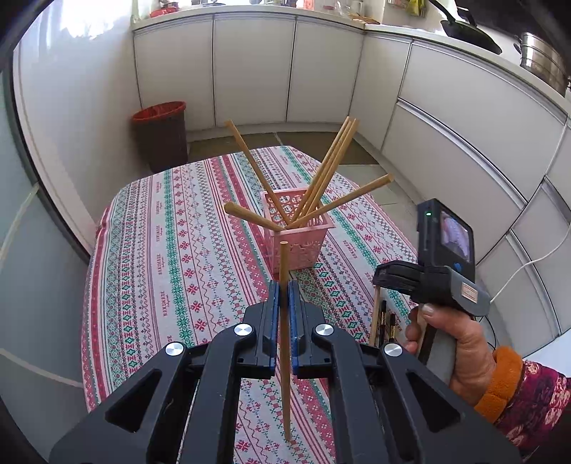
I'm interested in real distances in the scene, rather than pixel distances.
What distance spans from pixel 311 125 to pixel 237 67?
586 mm

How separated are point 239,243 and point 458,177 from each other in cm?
78.5

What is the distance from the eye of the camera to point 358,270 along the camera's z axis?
1.126 ft

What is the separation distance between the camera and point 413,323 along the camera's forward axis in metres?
0.185

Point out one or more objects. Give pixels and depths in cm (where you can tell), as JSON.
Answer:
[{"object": "pink perforated holder", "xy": [298, 246], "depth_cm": 28.4}, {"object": "wooden chopstick", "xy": [284, 342]}, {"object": "red-rimmed dark bin", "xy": [160, 134], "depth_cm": 75.6}, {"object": "patterned tablecloth", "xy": [171, 250], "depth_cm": 33.8}]

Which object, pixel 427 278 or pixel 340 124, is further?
pixel 340 124

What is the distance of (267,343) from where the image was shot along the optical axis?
7.5cm

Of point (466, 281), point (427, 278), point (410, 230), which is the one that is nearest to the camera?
point (466, 281)

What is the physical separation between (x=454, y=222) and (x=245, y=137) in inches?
46.66

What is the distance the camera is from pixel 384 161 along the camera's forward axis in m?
1.052

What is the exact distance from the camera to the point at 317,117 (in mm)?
1200

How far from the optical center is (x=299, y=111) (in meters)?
1.147

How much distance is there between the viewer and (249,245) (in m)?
0.360

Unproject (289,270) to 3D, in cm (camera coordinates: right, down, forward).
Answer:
(0.6, 5.8, 33.7)

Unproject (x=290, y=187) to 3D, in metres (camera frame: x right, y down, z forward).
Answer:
(0.010, -0.099, 0.469)

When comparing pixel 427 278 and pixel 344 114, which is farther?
pixel 344 114

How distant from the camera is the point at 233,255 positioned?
1.129ft

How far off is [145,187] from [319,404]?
54.4cm
